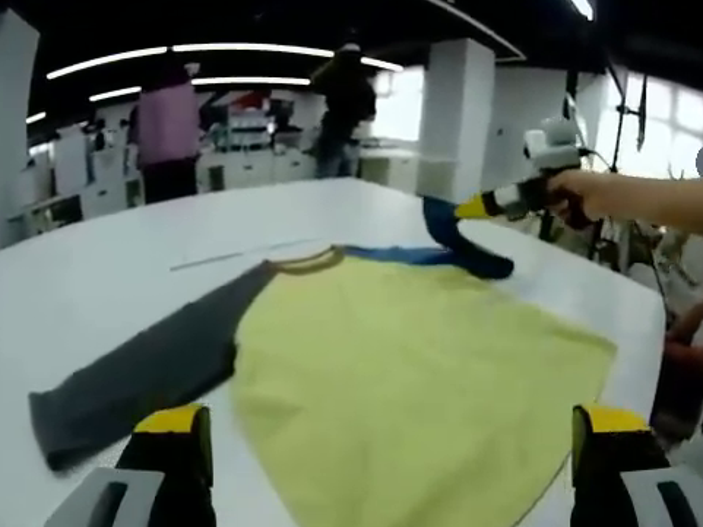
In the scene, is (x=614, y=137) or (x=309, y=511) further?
(x=614, y=137)

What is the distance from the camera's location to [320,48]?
440.2cm

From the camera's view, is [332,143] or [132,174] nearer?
[132,174]

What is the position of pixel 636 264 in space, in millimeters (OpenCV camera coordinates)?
(1761, -19, 1328)

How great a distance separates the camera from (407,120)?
16.394 ft

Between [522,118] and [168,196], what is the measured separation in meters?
4.899

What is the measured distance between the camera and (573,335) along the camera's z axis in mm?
293

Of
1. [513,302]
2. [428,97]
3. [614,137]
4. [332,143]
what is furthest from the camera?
[428,97]

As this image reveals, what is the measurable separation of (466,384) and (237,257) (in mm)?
391

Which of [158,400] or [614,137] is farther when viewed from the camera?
[614,137]

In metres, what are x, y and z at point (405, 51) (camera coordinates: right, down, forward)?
(0.834, -3.814, 4.565)

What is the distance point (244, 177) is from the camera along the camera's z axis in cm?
225.7

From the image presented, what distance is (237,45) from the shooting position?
3855 mm

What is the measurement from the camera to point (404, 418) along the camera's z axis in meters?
0.213

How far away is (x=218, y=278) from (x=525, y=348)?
404 millimetres

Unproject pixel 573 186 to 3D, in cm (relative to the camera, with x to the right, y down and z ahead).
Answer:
(26.0, -9.7, 29.2)

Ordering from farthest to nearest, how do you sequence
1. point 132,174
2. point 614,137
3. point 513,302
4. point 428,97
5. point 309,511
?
point 428,97, point 614,137, point 132,174, point 513,302, point 309,511

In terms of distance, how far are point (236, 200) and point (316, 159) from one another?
1.723 metres

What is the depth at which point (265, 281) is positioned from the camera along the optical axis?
0.404 metres

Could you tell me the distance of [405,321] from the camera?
0.333 m

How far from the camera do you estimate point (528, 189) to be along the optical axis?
326 mm

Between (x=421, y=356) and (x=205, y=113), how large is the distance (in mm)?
5979

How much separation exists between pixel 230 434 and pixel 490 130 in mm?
5514
